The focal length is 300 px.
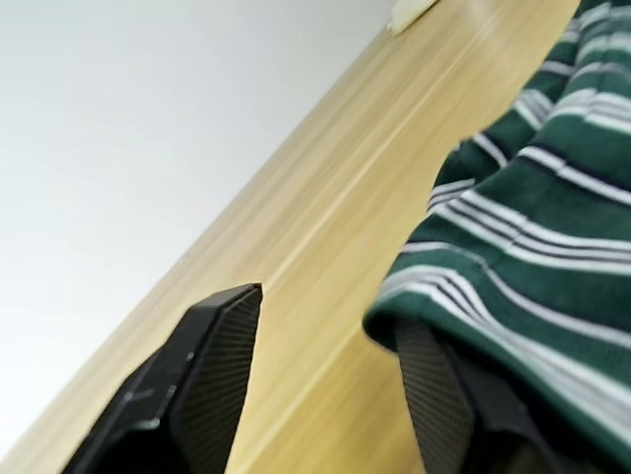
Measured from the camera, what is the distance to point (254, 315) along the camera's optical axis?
0.303 ft

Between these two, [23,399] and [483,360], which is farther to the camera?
[23,399]

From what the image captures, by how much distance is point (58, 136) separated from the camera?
0.39m

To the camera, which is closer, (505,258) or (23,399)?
(505,258)

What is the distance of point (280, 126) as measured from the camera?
548 mm

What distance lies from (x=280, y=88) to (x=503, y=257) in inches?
21.31

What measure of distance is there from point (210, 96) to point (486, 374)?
542mm

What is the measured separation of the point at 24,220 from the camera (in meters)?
0.39

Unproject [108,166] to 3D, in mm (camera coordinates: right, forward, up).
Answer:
(-301, 427, 128)

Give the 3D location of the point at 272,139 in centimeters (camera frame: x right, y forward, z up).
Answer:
(-8.6, 54.5, 21.2)

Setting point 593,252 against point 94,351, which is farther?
point 94,351

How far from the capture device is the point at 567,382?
0.07m

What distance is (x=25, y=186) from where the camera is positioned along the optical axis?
386mm

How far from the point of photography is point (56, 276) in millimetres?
427

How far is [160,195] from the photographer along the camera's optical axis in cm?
47.0

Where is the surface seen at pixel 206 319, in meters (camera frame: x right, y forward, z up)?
(-0.026, 0.069, -0.015)

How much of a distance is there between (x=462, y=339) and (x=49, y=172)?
0.53 meters

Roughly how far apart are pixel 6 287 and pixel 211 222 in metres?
0.29

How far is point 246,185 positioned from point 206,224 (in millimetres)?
101

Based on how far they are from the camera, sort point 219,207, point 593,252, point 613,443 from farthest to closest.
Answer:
point 219,207, point 593,252, point 613,443

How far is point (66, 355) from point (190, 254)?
24.1 centimetres

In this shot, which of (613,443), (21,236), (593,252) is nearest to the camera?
(613,443)

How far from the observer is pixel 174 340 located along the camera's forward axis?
0.209ft
